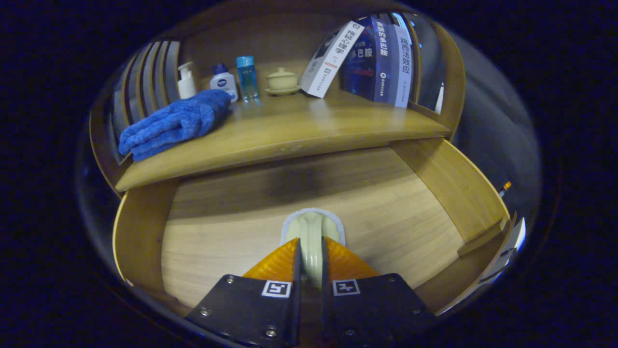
[request] camera to the countertop at column 309, row 130 distance pls
[reply] The distance from the camera to the countertop at column 309, row 130 is 15 centimetres.
[request] Looking at this photo, would you say the open drawer at column 231, row 227 is nearer to the camera than the spot at column 242, row 269?
[reply] No
[request] Tell me the distance from the camera to the spot at column 299, row 98.
[reply] The range from the camera to the spot at column 299, row 98 is 27 centimetres.
[request] The spot at column 371, row 110 or the spot at column 231, row 183: which one is farther away from the camera?
[reply] Seen from the camera, of the spot at column 371, row 110 and the spot at column 231, row 183 the further one is the spot at column 231, row 183.
[request] Where along the depth axis is the spot at column 285, row 115, counting from the camera?
[reply] The range from the camera to the spot at column 285, row 115 is 19 centimetres.
[request] How far back from the lens is the spot at column 428, row 190?
[reply] Along the camera's viewing axis, the spot at column 428, row 190 is 23 centimetres out.
[request] Estimate the true distance between the spot at column 231, row 183 and the open drawer at column 231, row 227.
[reply] The open drawer at column 231, row 227 lies at a distance from the spot at column 231, row 183 of about 10 centimetres.
